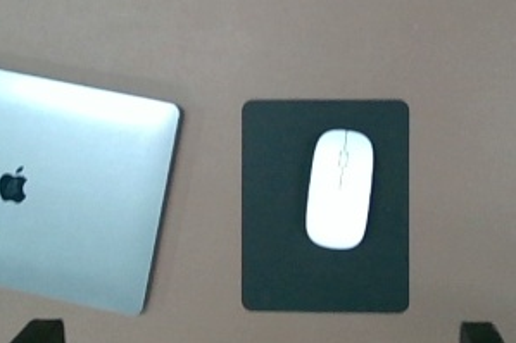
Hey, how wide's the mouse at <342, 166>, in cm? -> 6.0 cm
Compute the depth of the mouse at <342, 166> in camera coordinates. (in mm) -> 645 mm
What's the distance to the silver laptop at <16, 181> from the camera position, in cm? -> 66.3 cm
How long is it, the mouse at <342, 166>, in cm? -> 11.7 cm
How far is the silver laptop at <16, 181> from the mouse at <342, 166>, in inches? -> 12.8 in
